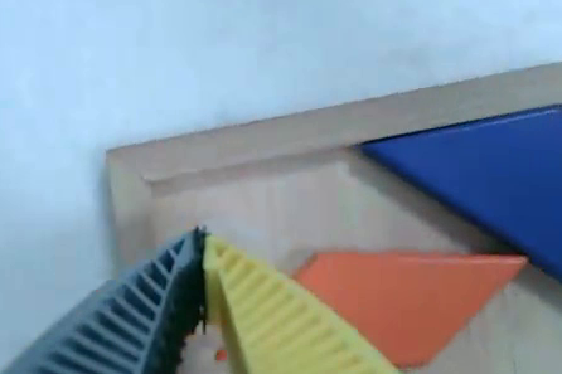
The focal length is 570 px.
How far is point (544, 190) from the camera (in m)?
0.132
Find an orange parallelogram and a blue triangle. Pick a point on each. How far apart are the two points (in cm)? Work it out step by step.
Orange parallelogram: at (415, 297), depth ≈ 13.3 cm
Blue triangle: at (507, 176), depth ≈ 13.3 cm
Offset in the image plane ≈ 3.5 cm
Depth offset = 13.3 - 13.3 = 0.0 cm
Total distance = sqrt(offset in the image plane^2 + depth offset^2) = sqrt(3.5^2 + 0.0^2) = 3.5 cm
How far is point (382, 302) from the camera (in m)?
0.133
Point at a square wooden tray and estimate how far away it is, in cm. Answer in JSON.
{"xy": [337, 117], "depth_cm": 13.9}
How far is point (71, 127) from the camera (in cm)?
15.0
